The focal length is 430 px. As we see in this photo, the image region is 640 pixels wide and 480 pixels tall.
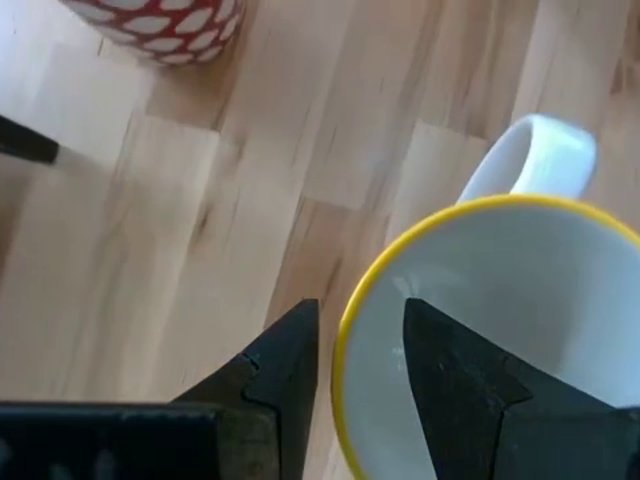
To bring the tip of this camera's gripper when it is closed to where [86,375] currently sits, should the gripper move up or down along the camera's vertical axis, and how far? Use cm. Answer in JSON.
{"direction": "down", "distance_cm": 4.2}

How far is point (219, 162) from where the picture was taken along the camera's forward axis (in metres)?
0.20

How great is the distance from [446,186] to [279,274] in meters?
0.09

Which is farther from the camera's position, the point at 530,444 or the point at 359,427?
the point at 359,427

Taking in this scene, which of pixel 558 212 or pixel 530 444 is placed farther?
pixel 558 212

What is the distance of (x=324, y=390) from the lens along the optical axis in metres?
0.20

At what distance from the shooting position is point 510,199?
98 mm

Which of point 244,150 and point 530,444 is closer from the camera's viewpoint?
point 530,444

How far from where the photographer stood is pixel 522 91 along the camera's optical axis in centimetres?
20.6

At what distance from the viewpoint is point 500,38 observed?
20.8 cm

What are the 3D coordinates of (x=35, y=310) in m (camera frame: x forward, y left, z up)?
(0.199, 0.131, -0.032)

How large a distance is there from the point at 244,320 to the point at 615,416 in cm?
17.1

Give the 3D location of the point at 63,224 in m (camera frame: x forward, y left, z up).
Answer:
(0.202, 0.119, 0.007)

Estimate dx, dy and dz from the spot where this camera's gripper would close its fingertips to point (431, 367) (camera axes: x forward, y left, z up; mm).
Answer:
(-24, -10, -5)

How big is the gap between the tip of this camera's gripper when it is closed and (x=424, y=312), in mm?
18

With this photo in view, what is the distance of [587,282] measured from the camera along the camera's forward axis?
10.5 centimetres

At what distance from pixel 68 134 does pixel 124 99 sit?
1.21 inches

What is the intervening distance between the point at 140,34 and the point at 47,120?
0.261 feet

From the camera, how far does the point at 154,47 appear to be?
0.570 ft

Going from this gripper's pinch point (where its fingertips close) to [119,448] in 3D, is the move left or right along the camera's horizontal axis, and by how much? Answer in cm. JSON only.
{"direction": "left", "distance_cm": 2.8}

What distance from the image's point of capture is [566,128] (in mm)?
108

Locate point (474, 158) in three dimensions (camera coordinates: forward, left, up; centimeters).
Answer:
(20.4, -7.3, 3.9)

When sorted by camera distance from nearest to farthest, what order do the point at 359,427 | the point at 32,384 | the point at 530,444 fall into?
the point at 530,444 → the point at 359,427 → the point at 32,384

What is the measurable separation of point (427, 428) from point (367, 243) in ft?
0.39

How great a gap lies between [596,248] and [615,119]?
0.14m

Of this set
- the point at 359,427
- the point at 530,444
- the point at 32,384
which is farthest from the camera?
the point at 32,384

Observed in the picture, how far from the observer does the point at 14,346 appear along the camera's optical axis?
19.8cm
